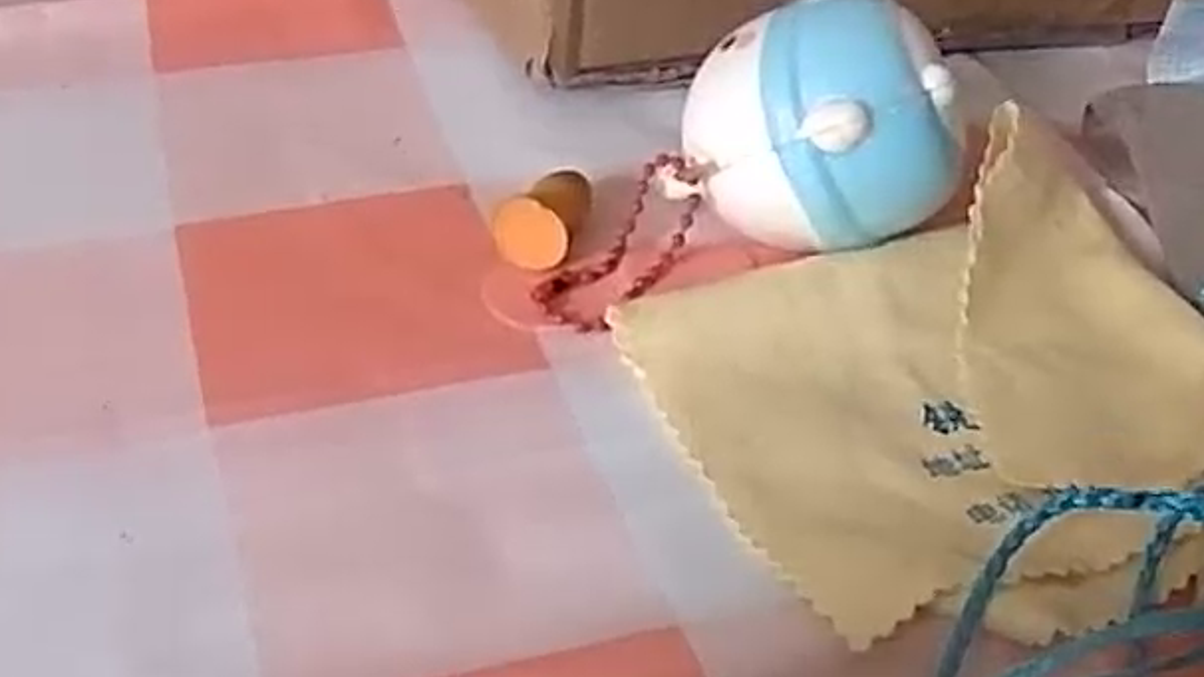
If the image were flipped top to bottom before planning, on which side, left or right, would the blue-and-white ball toy appear?
A. right
B. left
A
Swinging the camera right or left would put the blue-and-white ball toy closer to the centre of view. Which is it?
A. left
B. right
B
If the yellow cloth near <869, 406> were knocked straight sideways toward the farther of the photo's left and right edges, which edge would it head for, right or left?
A. right
B. left
B
